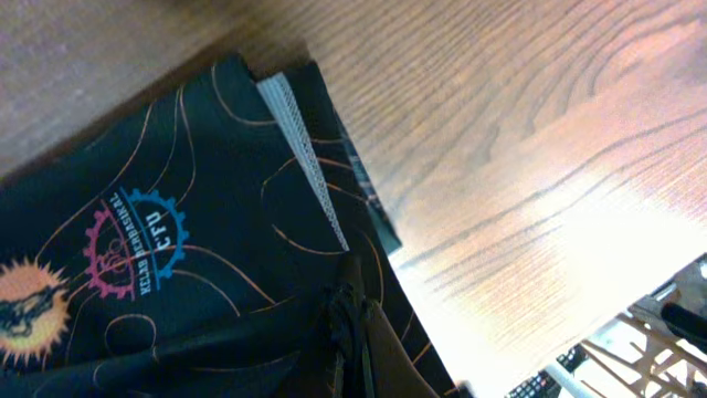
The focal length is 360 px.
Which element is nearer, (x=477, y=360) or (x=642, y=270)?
(x=477, y=360)

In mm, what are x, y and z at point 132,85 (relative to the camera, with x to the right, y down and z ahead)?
(-90, -46, 146)

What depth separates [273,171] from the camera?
170 mm

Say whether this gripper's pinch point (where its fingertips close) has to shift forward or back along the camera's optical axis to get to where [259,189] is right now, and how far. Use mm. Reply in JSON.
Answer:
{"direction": "forward", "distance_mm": 75}

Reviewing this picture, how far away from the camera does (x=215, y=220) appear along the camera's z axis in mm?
168

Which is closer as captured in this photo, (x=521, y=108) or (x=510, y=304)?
(x=521, y=108)

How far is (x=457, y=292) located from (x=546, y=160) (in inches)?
4.49

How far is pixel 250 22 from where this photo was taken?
0.499 ft

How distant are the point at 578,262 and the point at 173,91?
0.335 m

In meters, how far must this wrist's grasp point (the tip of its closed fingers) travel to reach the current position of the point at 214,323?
0.108

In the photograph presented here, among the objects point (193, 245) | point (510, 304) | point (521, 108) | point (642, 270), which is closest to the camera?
point (193, 245)

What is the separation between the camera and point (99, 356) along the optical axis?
6.54 inches

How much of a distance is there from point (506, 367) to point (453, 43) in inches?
11.89

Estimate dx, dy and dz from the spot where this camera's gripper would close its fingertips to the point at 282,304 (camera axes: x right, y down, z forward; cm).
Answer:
(-3.4, 1.9, 8.5)

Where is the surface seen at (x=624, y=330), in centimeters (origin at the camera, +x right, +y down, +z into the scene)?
(149.5, 72.2, 193.2)

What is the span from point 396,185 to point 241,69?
10.5cm

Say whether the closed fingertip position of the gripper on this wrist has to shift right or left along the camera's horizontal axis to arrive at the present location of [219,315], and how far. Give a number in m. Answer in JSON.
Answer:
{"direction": "left", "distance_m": 0.064}

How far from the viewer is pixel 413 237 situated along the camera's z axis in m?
0.233

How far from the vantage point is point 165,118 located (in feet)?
0.500

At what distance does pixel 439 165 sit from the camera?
21.7cm

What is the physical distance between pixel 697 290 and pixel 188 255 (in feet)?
7.856

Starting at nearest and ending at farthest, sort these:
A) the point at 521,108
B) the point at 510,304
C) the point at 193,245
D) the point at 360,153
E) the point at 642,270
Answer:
the point at 193,245
the point at 360,153
the point at 521,108
the point at 510,304
the point at 642,270

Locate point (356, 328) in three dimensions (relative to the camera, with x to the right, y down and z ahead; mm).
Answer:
(1, 28, 75)

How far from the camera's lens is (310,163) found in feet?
0.565

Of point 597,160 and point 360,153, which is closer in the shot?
point 360,153

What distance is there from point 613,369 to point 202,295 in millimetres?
2470

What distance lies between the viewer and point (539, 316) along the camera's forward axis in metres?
0.325
